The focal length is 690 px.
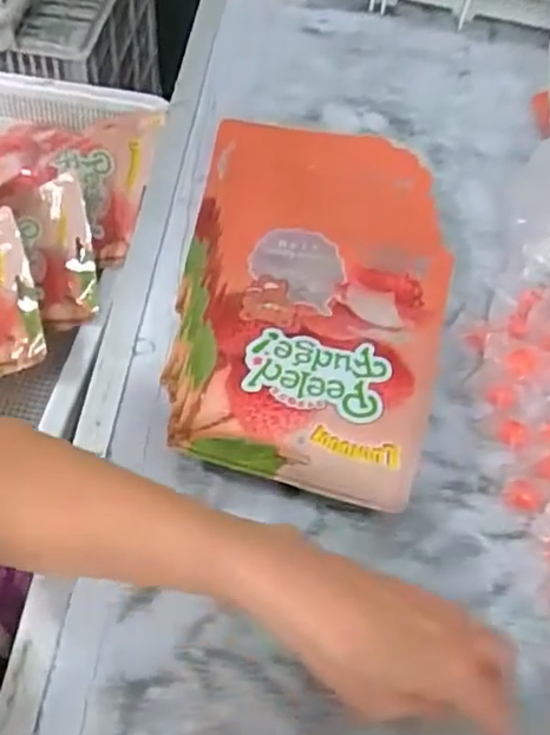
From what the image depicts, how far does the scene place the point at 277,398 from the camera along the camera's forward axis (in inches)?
18.28

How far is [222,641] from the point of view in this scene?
40.4cm

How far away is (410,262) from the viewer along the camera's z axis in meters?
0.557

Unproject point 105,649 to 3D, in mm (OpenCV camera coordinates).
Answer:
(-101, 168, 393)

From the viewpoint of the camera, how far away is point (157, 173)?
0.674 m

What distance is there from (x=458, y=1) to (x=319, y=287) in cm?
43.0

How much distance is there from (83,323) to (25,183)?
160 millimetres

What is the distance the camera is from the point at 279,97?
70.3cm

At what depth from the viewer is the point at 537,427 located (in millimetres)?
503

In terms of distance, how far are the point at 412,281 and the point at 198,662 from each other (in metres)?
0.318

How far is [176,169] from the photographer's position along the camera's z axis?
66.7 centimetres

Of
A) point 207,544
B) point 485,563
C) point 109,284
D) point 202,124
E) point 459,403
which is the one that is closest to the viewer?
point 207,544

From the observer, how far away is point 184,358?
0.494 m

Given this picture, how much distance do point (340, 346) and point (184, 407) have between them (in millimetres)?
117

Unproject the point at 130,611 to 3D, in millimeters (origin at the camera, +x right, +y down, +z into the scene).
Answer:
(-89, 150, 407)

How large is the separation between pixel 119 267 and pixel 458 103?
37.3cm

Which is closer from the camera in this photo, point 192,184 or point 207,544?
point 207,544

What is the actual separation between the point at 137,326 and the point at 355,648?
32.6cm

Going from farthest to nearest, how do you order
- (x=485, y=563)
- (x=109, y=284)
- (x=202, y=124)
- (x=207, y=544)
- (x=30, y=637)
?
(x=202, y=124), (x=109, y=284), (x=485, y=563), (x=30, y=637), (x=207, y=544)

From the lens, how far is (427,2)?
789 mm

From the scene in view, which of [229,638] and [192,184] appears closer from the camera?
[229,638]

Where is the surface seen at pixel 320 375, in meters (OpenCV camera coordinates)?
(0.030, 0.006, 0.475)

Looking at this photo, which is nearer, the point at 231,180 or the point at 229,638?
the point at 229,638
